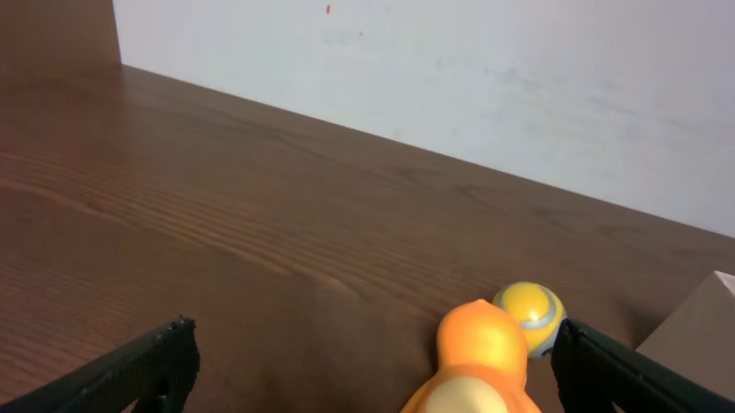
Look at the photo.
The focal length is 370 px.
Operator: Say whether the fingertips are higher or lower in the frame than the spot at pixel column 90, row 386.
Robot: Higher
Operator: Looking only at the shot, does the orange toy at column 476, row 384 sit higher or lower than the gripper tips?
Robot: Lower
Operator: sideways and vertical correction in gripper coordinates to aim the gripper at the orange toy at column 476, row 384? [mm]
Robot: Right 58 mm, then down 103 mm
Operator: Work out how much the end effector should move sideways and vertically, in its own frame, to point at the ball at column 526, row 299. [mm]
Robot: Right 120 mm, then down 116 mm
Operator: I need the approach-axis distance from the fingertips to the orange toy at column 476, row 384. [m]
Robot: 0.068 m
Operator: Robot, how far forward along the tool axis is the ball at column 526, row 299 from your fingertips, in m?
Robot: 0.153 m
